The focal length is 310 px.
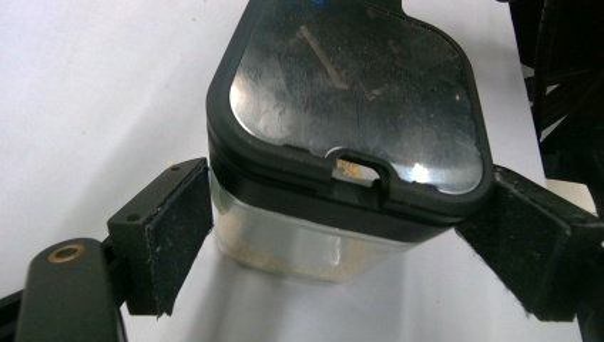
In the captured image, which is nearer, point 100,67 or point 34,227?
point 34,227

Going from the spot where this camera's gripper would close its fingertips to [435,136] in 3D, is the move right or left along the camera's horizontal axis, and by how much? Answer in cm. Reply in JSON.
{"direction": "right", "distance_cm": 2.7}

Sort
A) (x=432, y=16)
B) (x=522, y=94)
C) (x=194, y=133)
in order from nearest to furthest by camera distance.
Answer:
(x=194, y=133) < (x=522, y=94) < (x=432, y=16)

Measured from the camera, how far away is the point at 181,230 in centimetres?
8.0

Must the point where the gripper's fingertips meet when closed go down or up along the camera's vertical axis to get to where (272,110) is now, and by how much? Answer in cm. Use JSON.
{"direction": "up", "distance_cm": 1.7}

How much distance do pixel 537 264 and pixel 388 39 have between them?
0.247ft

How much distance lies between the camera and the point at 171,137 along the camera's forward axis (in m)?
0.160

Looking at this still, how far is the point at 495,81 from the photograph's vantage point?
0.253 meters

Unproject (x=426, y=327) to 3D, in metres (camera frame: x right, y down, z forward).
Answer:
(0.059, 0.074, 0.145)

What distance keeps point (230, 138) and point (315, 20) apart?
0.168ft

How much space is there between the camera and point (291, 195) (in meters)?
0.076

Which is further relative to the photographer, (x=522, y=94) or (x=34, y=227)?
(x=522, y=94)

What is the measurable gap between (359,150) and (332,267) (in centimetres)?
6.2

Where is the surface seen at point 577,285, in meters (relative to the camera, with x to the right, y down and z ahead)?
(0.060, 0.025, 0.067)

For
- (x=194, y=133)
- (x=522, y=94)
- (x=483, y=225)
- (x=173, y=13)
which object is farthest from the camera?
(x=522, y=94)

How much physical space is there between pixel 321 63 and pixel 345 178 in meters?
0.035

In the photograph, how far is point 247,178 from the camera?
7.4 cm

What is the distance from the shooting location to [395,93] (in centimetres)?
8.9

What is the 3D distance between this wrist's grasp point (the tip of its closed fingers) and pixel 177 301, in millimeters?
81

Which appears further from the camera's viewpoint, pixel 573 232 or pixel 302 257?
pixel 302 257

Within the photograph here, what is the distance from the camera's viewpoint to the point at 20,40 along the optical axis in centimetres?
16.7

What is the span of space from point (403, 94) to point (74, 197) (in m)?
0.142

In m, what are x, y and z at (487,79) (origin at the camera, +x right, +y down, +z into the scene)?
(0.153, -0.076, 0.252)

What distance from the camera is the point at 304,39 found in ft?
0.300

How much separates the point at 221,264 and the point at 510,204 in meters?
0.110

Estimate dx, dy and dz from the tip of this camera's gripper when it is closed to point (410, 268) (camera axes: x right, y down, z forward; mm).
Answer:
(46, 48, 46)

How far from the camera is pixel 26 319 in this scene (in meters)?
0.048
